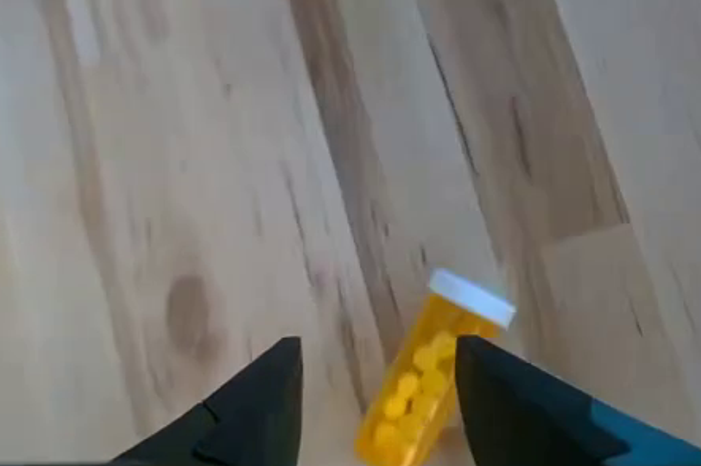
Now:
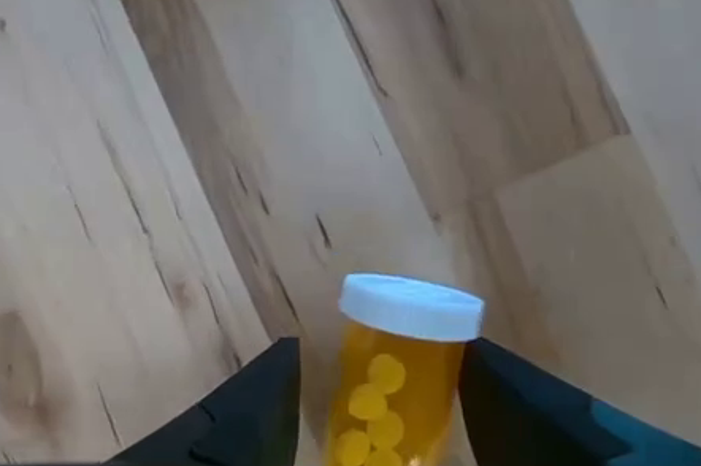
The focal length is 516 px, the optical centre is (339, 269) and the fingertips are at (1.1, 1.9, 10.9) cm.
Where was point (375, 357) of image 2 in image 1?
[439, 331]
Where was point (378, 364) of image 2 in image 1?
[440, 337]
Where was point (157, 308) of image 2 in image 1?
[300, 288]
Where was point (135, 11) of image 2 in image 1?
[321, 97]
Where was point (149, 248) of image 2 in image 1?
[302, 248]
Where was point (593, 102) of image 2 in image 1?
[609, 199]
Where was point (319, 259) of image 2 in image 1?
[417, 271]
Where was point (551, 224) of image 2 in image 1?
[574, 273]
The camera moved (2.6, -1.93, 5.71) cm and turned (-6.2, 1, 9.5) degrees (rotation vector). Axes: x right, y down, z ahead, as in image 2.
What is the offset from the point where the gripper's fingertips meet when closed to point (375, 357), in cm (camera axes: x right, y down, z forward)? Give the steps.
Match in image 1: (439, 331)
Lens distortion: small
With the camera's turn undone = (439, 331) rotated by (6.2, -1, -9.5) degrees = (433, 259)
Parallax in y = 259 - 357 = -98 px
Pixels from centre = 259 - 269 = -10 px
Depth = (focal length · move down - pixels from centre · move ahead) / parallax = (516 · (-1.93) - (-10) · 5.71) / (-98) = (-995.88 - (-57.1)) / (-98) = -938.78 / (-98) = 9.6 cm
Right of the camera = (x - centre x) · depth / focal length = (375 - 339) · 9.6 / 516 = 0.7 cm
Down from the camera = (y - centre y) · depth / focal length = (357 - 269) · 9.6 / 516 = 1.6 cm
Offset = (right, down, depth) - fingertips = (0.7, 1.6, 9.6) - (1.1, 1.9, 10.9) = (-0.4, -0.3, -1.3) cm
Is that point where the fingertips would close? yes
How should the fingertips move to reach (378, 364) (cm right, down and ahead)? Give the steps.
Match in image 1: (440, 337)
Lens distortion: small
With the camera's turn undone = (440, 337) rotated by (6.2, -1, -9.5) degrees = (435, 264)
Parallax in y = 264 - 364 = -100 px
Pixels from centre = 264 - 269 = -5 px
Depth = (focal length · move down - pixels from centre · move ahead) / parallax = (516 · (-1.93) - (-5) · 5.71) / (-100) = (-995.88 - (-28.55)) / (-100) = -967.33 / (-100) = 9.7 cm
Right of the camera = (x - centre x) · depth / focal length = (378 - 339) · 9.7 / 516 = 0.7 cm
Down from the camera = (y - centre y) · depth / focal length = (364 - 269) · 9.7 / 516 = 1.8 cm
Offset = (right, down, depth) - fingertips = (0.7, 1.8, 9.7) - (1.1, 1.9, 10.9) = (-0.4, -0.1, -1.2) cm
Is that point where the fingertips would close? yes
